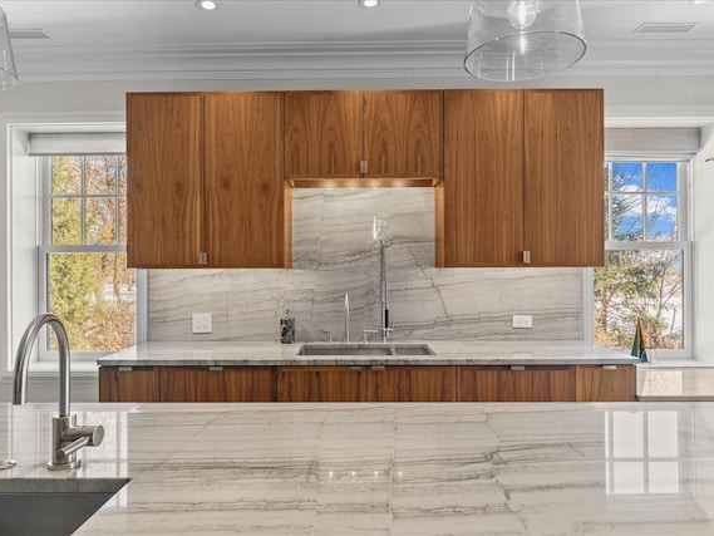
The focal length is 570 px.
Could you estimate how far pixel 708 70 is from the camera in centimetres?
341

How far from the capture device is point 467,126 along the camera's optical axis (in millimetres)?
3136

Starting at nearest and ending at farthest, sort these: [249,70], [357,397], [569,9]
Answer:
[569,9] < [357,397] < [249,70]

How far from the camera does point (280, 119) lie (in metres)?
3.15

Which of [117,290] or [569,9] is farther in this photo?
[117,290]

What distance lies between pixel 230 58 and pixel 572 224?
219 cm

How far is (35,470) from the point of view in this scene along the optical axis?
45.7 inches

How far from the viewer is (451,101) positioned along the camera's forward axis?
3134mm

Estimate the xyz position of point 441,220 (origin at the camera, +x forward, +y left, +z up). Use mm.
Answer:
(3251, -475, 270)

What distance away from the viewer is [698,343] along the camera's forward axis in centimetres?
362

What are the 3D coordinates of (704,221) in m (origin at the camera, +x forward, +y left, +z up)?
(3.57, -2.15, 0.29)

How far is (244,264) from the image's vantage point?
3159 millimetres

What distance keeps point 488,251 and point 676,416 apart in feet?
5.63

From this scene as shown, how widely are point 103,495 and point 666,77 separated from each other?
365 cm

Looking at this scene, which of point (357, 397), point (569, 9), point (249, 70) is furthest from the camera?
point (249, 70)

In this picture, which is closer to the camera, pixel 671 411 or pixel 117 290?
pixel 671 411

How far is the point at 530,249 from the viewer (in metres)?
3.15

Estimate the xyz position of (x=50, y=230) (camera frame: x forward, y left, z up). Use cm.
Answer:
(374, 200, 25)

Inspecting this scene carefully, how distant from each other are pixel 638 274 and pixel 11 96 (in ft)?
13.3

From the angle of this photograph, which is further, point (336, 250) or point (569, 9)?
point (336, 250)

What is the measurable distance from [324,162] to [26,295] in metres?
2.13

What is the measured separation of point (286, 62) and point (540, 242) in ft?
5.94

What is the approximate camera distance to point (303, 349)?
10.8ft
